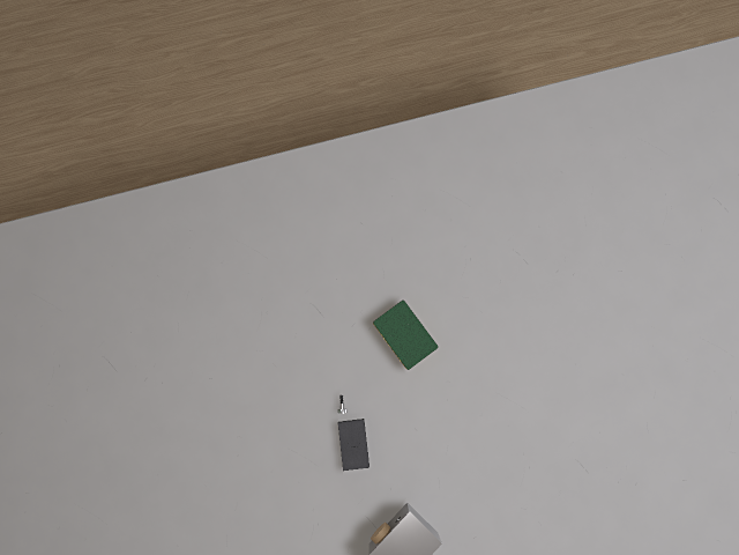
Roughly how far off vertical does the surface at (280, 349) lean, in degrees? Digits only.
90
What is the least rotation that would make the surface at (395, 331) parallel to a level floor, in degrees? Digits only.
0
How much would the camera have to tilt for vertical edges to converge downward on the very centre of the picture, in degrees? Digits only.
7
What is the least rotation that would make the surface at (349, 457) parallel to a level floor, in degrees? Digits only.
0
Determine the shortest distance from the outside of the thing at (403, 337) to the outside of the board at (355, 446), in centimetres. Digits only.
9.8
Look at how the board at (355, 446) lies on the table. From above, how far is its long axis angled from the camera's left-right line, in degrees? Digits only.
83
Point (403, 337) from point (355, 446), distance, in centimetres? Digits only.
17.9
